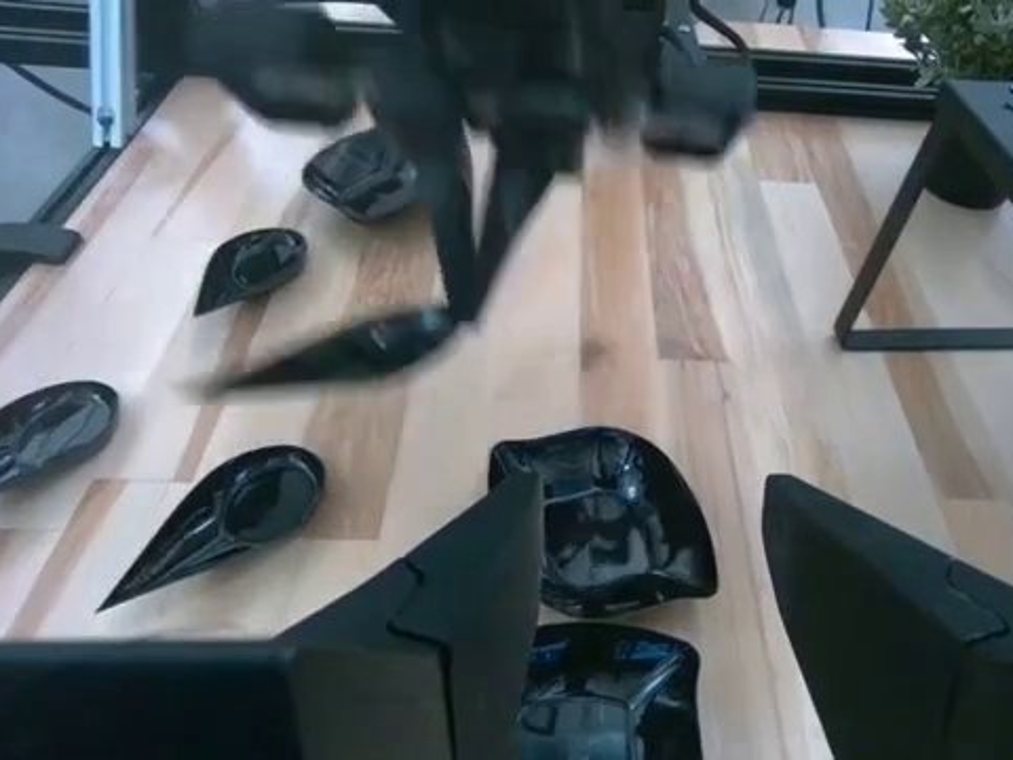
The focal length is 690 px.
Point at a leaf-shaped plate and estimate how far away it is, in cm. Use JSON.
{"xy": [258, 260], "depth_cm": 40.0}
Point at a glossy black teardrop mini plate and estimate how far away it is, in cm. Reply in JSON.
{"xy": [627, 556], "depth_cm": 27.9}
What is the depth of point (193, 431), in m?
0.33
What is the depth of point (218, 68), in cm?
22.1
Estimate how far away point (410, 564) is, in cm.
7.3
